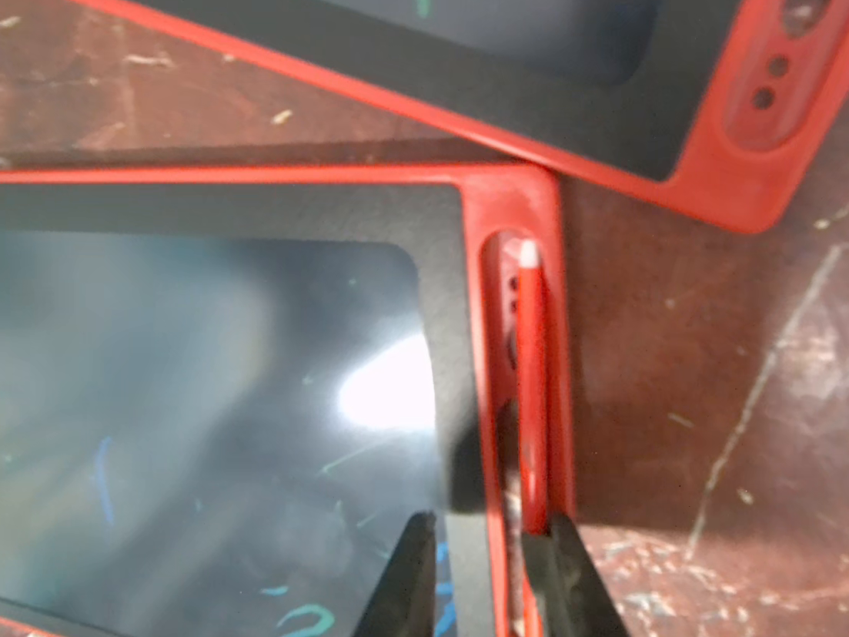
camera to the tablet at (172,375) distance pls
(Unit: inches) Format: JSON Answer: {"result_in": 4.5}
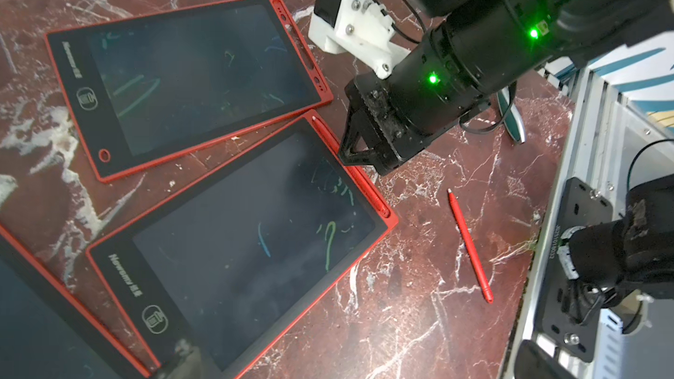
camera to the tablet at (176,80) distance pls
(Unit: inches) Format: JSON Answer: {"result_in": 11.9}
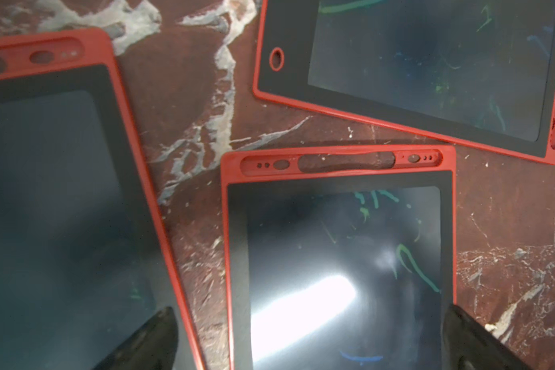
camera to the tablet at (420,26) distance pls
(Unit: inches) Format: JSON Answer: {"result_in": 6.5}
